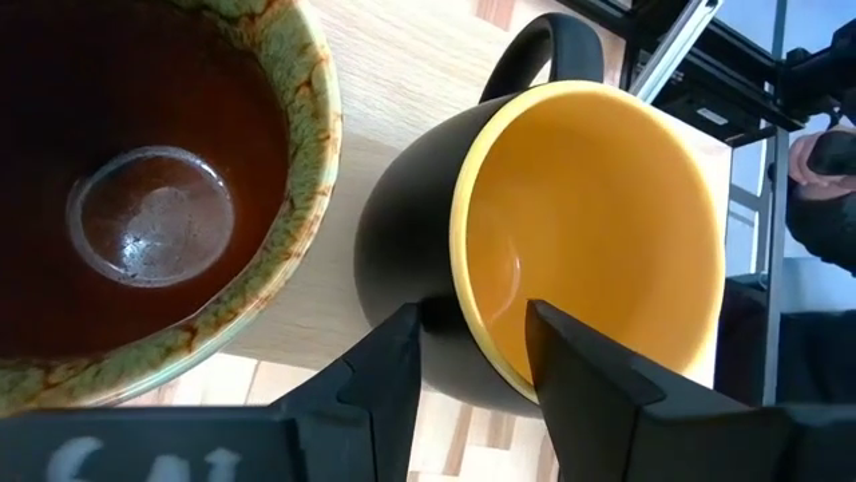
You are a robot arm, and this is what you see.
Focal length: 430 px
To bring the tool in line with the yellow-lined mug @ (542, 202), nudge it right.
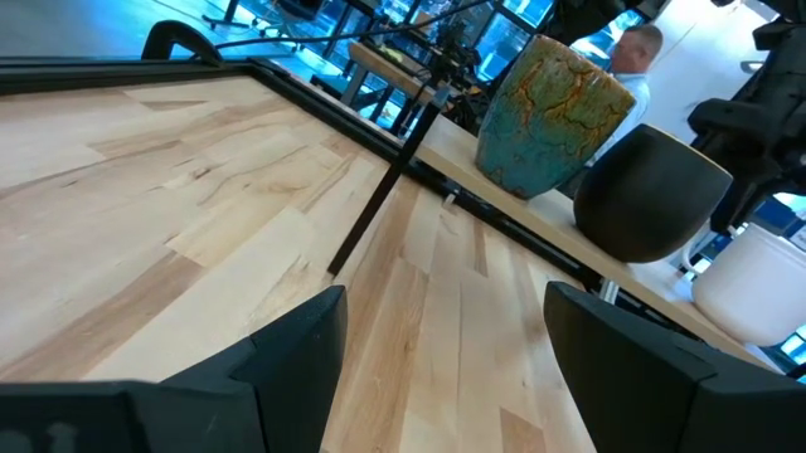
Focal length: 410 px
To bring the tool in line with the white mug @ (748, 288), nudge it right.
